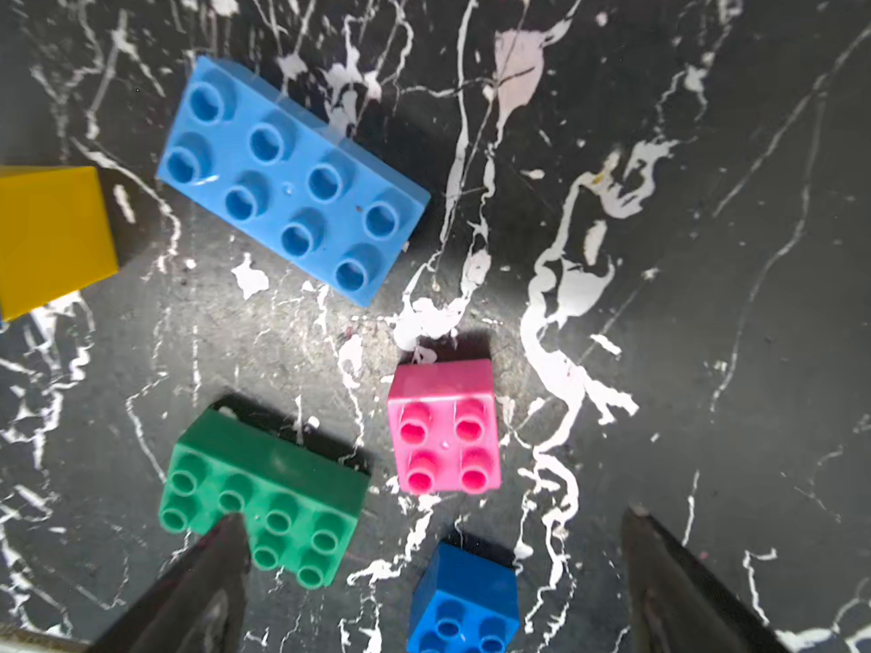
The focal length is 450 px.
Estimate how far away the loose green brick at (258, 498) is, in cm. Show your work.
Actual size ~ 6.2 cm
Edges: (170, 462), (351, 537)
Size in the image = sqrt((351 - 170)**2 + (537 - 462)**2) = 196 px
Distance from the camera = focal length * actual size / size in the image = 450 * 6.2 / 196 = 14.2 cm
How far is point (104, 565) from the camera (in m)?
0.189
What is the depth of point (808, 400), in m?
0.141
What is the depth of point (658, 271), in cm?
13.3
